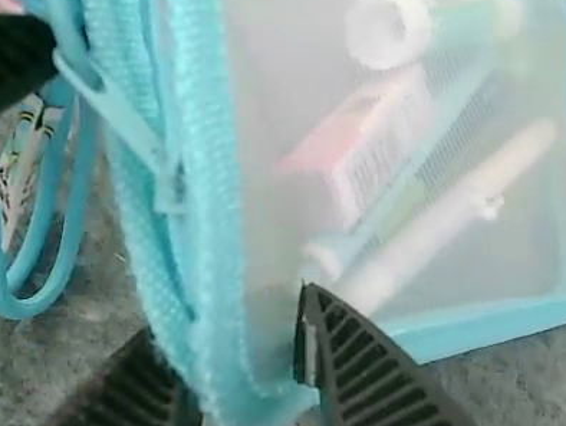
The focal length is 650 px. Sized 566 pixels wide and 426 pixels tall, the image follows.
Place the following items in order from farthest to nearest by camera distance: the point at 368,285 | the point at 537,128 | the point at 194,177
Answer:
the point at 537,128, the point at 368,285, the point at 194,177

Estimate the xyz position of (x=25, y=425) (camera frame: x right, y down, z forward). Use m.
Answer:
(-0.071, 0.059, 0.184)

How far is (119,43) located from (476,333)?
0.509 feet

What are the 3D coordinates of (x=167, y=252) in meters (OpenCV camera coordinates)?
(-0.018, 0.006, 0.100)

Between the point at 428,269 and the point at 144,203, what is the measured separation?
11.8 centimetres

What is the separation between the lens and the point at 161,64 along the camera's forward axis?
0.098 m

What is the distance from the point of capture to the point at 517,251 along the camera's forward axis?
217 mm

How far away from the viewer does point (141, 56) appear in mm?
101

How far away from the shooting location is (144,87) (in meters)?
0.101

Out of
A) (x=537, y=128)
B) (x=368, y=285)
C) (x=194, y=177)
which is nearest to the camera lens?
(x=194, y=177)

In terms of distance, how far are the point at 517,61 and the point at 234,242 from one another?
0.178 meters

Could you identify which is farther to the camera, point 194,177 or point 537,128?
point 537,128

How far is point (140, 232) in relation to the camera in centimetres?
9.9

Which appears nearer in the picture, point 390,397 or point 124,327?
point 390,397

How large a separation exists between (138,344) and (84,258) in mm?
97

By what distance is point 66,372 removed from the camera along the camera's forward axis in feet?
0.621

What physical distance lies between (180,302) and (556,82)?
19.9 cm

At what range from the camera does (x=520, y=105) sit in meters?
0.231

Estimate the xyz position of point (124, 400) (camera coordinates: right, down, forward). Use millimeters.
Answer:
(-23, 27, 96)

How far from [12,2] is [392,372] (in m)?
0.097

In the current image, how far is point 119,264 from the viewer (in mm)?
200

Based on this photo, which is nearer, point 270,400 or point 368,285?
point 270,400

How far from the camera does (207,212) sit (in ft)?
0.311
